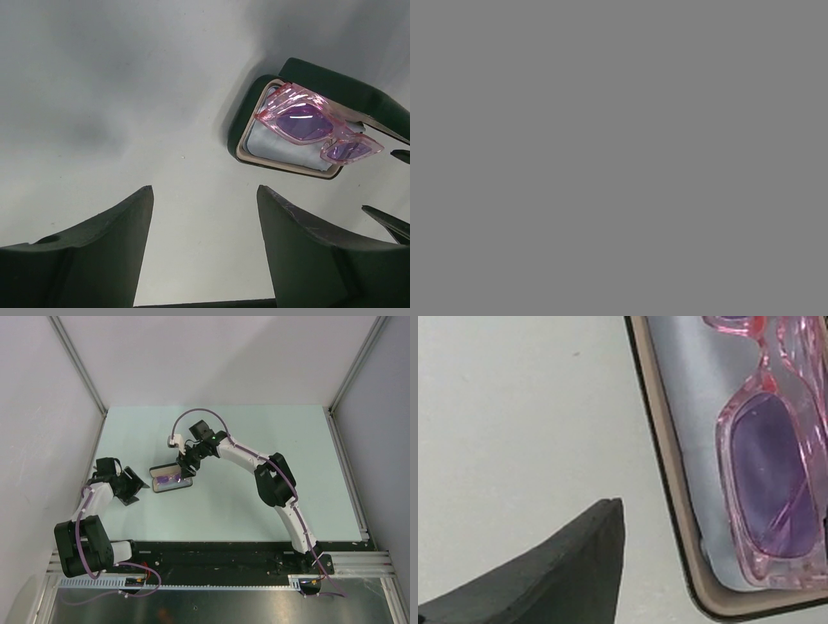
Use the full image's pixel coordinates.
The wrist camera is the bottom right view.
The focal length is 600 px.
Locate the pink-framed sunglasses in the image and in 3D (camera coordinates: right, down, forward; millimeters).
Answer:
(768, 455), at (45, -4, 181)

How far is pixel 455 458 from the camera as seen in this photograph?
260 millimetres

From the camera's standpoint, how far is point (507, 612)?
84 mm

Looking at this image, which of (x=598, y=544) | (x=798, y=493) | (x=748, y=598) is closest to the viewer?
(x=598, y=544)

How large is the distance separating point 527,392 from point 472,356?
0.100ft

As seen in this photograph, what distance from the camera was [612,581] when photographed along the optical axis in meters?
0.14

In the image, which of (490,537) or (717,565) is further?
(490,537)

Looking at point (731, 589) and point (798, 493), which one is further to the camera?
point (731, 589)

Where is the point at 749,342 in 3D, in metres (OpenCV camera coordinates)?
(0.045, -0.045, 0.207)

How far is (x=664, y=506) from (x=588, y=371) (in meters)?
0.06

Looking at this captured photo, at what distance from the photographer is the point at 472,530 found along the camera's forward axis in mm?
257

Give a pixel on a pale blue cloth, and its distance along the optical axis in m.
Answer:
[676,378], 0.217 m

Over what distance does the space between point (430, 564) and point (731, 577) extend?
0.13 metres

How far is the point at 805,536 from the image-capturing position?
0.573ft

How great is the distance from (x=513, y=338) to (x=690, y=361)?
77mm

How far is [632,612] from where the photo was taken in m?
0.23

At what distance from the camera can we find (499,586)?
0.313 feet

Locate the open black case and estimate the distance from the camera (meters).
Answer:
(646, 364), 0.216 meters

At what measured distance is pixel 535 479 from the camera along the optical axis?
0.803 ft

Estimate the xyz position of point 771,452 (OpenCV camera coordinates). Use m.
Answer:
(0.046, -0.005, 0.180)
